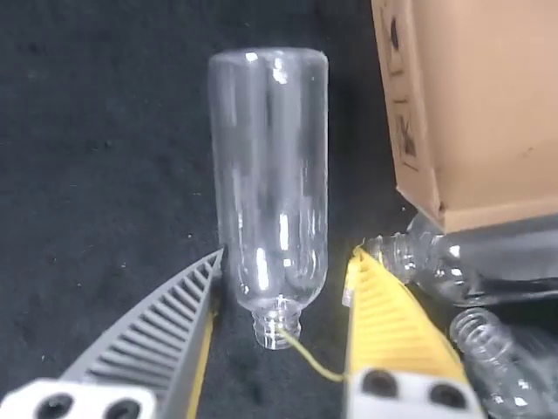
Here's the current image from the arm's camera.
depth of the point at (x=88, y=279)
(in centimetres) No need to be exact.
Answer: 19 cm
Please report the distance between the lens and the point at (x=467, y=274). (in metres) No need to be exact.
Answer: 0.14 m
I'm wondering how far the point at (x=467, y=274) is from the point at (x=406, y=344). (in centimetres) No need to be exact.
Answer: 7 cm
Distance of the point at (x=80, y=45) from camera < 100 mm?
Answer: No
